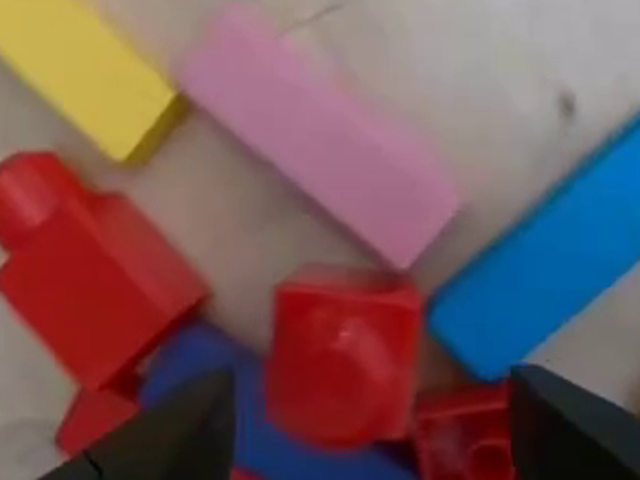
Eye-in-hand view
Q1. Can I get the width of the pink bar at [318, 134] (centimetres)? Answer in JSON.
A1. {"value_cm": 2.6}

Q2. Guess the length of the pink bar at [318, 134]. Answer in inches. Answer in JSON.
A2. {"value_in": 2.9}

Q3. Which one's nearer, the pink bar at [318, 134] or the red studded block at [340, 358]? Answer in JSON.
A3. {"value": "red studded block"}

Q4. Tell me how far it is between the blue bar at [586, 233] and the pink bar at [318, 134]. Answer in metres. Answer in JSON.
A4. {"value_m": 0.066}

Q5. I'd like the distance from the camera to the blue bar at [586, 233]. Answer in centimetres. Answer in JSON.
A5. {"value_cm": 16.1}

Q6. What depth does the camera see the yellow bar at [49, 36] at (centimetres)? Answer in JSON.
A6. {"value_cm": 17.7}

